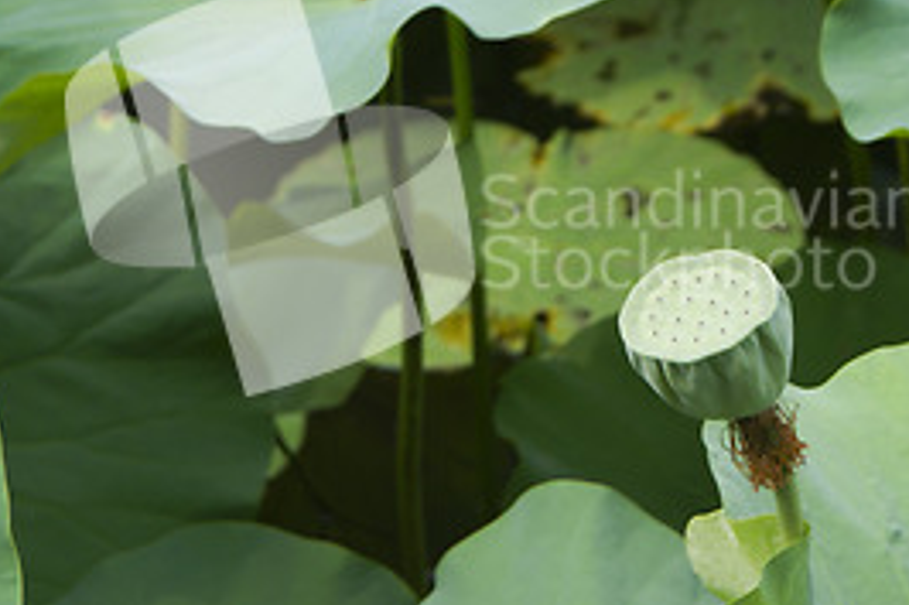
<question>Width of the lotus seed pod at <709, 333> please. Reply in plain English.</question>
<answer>Around 0.08 m, I'd say.</answer>
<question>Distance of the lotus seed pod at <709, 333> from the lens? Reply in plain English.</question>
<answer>About 1.38 m.</answer>
